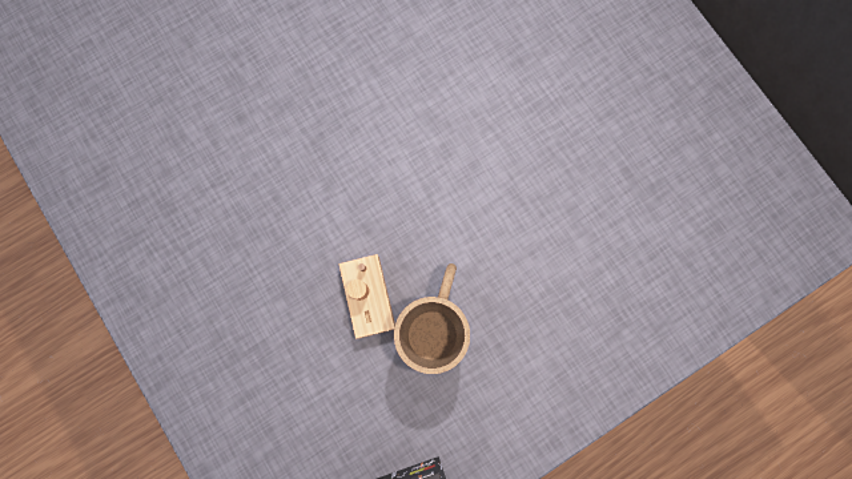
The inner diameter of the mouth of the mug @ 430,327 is 6cm.
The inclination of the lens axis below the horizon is 81 deg.
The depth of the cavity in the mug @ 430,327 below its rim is 9cm.
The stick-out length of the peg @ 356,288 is 3cm.
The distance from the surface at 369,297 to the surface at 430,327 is 7cm.
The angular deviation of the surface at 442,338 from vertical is 90 deg.
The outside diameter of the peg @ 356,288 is 2cm.
